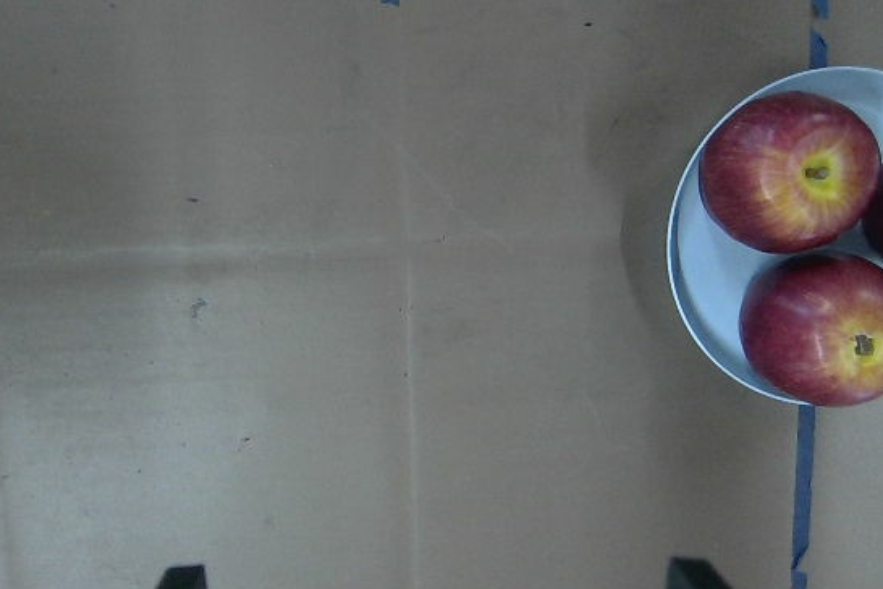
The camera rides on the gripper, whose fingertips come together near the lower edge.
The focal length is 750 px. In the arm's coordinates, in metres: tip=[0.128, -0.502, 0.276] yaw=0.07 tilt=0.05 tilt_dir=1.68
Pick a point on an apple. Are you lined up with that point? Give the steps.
Apple: pixel (791, 162)
Going straight down, the gripper lands at: (400, 381)
Gap right in the picture ≈ 0.182 m
Gap up in the picture ≈ 0.110 m
Picture right, in the arm's axes = (cos(yaw), sin(yaw)) = (cos(0.07), sin(0.07)) = (0.998, 0.070)
Picture up, in the arm's axes = (-sin(yaw), cos(yaw)) = (-0.070, 0.998)
Move = gap right × picture right + gap up × picture up = 0.182 × (0.998, 0.070) + 0.110 × (-0.070, 0.998) = (0.174, 0.123) m
New position = tip + move = (0.128, -0.502) + (0.174, 0.123) = (0.302, -0.379) m
Distance to move = √(0.174² + 0.123²) = 0.213 m
Lined up (within 0.02 m)? 0.213 ≥ 0.02, so no
